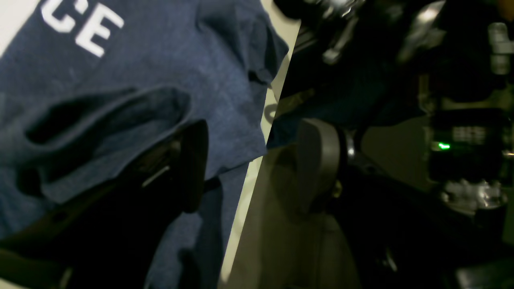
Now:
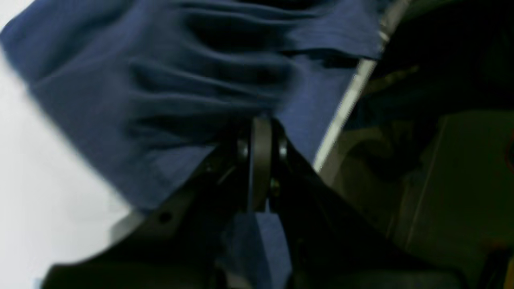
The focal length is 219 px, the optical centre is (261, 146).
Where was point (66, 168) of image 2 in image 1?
out of view
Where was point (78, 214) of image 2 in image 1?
out of view
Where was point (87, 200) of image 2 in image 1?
out of view
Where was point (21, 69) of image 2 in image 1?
out of view
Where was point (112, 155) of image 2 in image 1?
out of view
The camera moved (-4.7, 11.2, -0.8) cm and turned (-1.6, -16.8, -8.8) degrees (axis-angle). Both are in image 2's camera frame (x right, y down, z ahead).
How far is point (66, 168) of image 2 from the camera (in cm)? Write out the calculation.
Same point in image 1: out of view, so can't triangulate
Depth by eye ≈ 12.1 cm
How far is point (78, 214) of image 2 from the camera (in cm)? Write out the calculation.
Same point in image 1: out of view, so can't triangulate
Depth by eye ≈ 12.3 cm
